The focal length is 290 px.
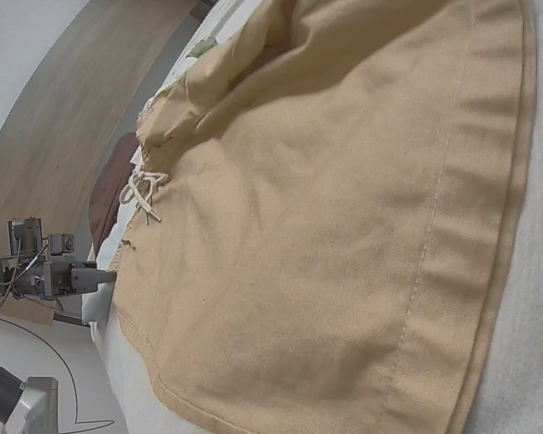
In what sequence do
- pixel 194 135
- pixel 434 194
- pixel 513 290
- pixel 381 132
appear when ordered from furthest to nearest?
pixel 194 135, pixel 381 132, pixel 434 194, pixel 513 290

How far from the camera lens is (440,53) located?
97 mm

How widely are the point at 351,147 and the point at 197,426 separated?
0.506ft

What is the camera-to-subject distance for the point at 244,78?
8.60 inches

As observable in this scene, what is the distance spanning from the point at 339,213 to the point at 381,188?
1.6 centimetres

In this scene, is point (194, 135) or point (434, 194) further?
point (194, 135)

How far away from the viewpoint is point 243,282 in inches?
5.06

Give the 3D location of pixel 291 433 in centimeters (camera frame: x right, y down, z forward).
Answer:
(0.4, 7.2, 8.2)

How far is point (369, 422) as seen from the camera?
2.55 inches

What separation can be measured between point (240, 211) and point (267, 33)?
0.109m

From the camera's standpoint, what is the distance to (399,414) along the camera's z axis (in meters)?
0.058

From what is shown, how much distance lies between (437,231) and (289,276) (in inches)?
2.14

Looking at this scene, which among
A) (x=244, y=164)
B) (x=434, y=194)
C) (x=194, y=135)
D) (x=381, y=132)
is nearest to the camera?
(x=434, y=194)

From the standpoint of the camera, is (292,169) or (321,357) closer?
(321,357)

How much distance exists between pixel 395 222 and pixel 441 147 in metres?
0.028

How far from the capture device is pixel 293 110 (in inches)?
6.47

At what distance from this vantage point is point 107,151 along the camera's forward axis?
3.452 ft

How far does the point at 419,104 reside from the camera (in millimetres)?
94

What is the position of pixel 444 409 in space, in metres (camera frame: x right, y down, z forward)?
(0.040, 0.043, 0.050)

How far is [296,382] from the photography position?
8.7 cm

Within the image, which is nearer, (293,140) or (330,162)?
(330,162)

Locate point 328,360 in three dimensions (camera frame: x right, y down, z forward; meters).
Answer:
(0.016, 0.042, 0.079)

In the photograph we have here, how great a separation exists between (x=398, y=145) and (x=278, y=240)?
0.057 metres
